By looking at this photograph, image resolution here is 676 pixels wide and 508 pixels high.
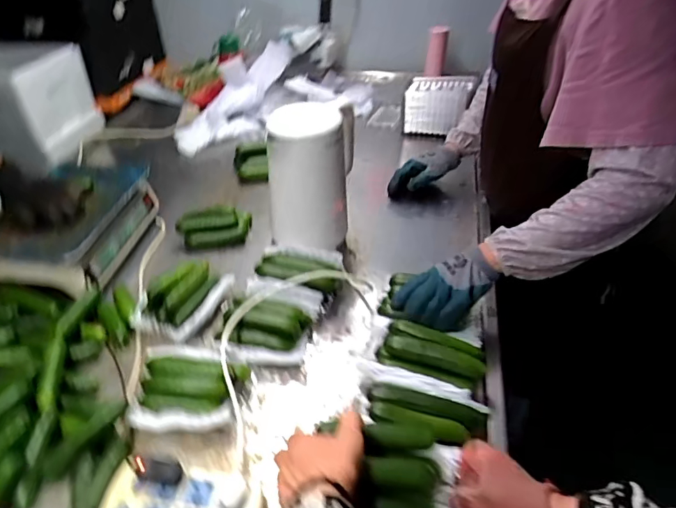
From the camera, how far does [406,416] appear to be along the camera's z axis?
58.3cm

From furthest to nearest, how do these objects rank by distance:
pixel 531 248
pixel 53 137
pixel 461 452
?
pixel 53 137 > pixel 531 248 > pixel 461 452

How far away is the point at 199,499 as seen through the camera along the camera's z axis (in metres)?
0.522

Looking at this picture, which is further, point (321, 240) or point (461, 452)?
point (321, 240)

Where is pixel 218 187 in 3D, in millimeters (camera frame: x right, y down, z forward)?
(-302, -165, 1192)

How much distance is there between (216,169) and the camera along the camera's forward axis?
1.222 m

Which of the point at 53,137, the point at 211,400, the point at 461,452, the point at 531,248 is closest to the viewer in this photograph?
the point at 461,452

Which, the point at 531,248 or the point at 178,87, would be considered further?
the point at 178,87

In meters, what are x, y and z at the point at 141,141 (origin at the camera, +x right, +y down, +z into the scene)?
(-0.582, -0.330, 1.386)

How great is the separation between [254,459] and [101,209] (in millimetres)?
579

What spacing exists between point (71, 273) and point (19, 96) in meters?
0.747

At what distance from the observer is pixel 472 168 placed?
44.36 inches

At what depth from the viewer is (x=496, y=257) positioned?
719mm

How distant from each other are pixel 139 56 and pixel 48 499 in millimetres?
1454

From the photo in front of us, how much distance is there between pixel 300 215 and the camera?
0.858 meters

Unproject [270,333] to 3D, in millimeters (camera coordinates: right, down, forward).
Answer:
(-105, 122, 717)

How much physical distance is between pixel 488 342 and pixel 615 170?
0.290 meters

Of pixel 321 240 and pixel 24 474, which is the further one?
pixel 321 240

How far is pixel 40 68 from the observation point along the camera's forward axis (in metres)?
1.279

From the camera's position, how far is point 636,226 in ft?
2.243

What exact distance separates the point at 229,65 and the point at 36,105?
53.8 centimetres

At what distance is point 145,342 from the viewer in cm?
74.5

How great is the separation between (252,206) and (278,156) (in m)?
0.346
